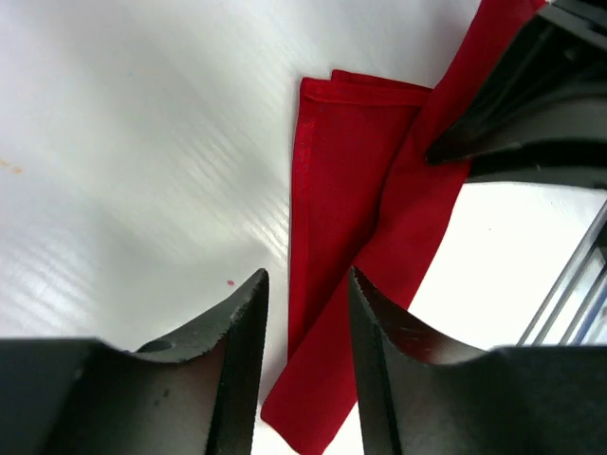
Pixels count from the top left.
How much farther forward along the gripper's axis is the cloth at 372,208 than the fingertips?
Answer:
5.7 cm
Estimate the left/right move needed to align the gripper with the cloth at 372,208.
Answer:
right 3.6 cm
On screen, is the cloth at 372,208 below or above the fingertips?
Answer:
above
